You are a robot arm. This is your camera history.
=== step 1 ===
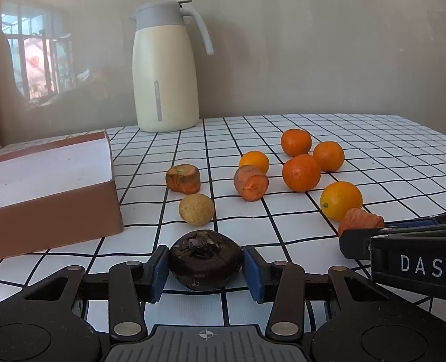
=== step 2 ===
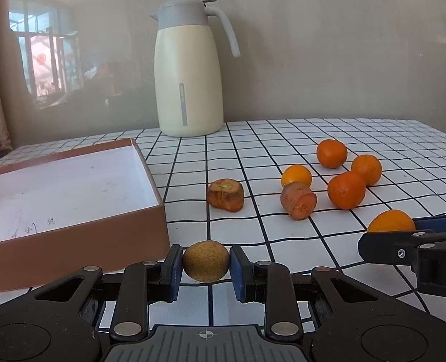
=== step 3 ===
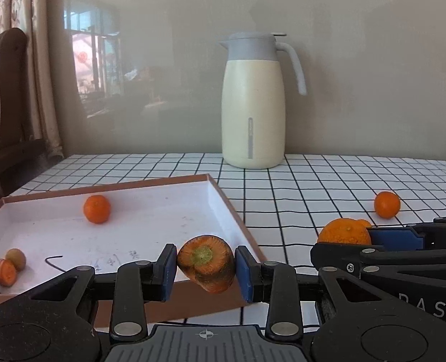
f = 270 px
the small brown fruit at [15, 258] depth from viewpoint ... 22.5 cm
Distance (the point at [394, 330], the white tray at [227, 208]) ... 25.4 cm
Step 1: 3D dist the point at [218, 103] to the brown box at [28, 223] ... 53.7 cm
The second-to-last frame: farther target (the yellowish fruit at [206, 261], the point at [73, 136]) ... the point at [73, 136]
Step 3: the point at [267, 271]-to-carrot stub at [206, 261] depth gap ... 3.8 cm
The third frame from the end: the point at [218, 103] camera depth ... 63.6 cm
